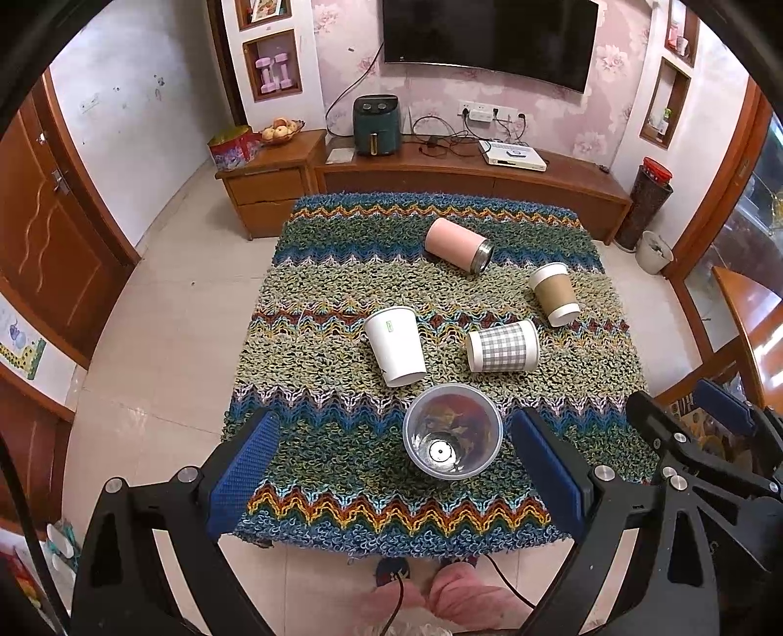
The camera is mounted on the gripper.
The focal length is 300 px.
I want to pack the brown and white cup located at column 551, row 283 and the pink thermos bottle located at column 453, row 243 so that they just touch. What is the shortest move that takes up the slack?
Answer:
Around 0.07 m
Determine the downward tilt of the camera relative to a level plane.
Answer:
Around 57°
